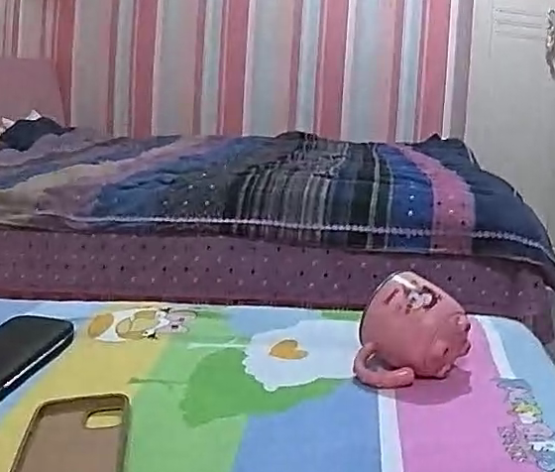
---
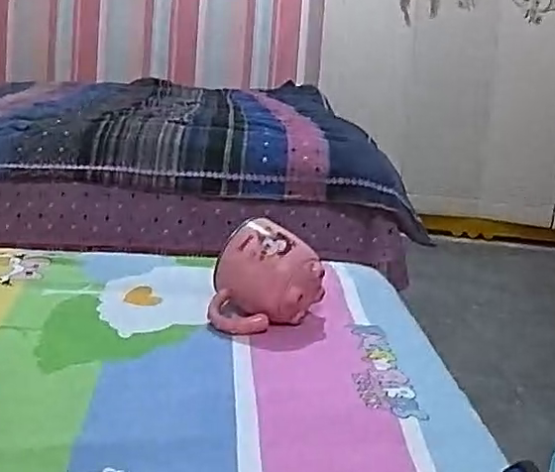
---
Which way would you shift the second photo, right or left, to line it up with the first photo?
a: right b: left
a
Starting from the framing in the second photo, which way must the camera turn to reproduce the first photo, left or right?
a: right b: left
b
